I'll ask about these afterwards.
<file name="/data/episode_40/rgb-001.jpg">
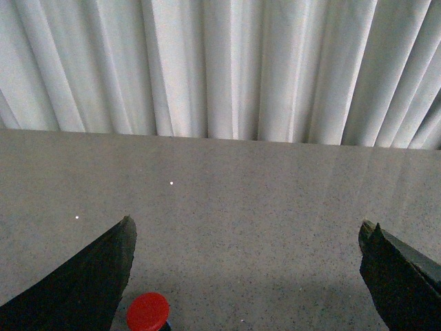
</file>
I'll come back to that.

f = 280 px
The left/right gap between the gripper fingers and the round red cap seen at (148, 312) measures 0.074 m to the left.
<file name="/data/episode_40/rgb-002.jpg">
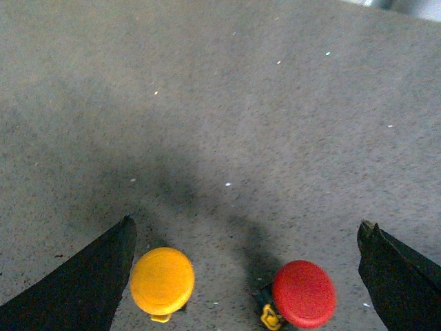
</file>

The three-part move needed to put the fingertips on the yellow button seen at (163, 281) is 0.042 m to the left, 0.065 m down and 0.027 m forward.
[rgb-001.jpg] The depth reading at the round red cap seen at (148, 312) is 0.247 m.
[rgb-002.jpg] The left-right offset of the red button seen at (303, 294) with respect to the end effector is 0.040 m to the right.
